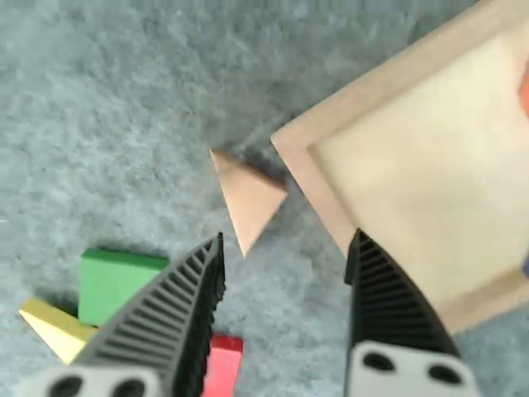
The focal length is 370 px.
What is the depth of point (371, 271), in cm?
10.4
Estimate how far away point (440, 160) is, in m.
0.148
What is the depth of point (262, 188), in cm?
14.5
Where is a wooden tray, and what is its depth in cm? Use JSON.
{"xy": [299, 158], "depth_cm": 14.4}
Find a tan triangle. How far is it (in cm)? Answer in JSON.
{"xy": [248, 198], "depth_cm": 14.6}
